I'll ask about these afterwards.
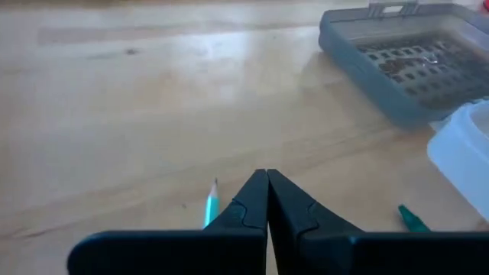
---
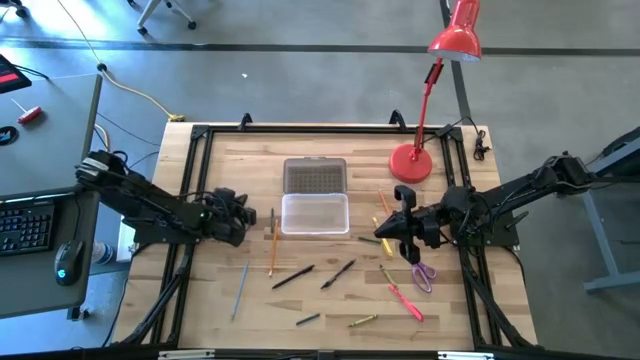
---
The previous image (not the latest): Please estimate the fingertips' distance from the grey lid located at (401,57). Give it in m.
0.238
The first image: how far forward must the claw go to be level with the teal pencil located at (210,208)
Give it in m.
0.016
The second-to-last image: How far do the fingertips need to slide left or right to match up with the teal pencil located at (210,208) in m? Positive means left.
+0.029
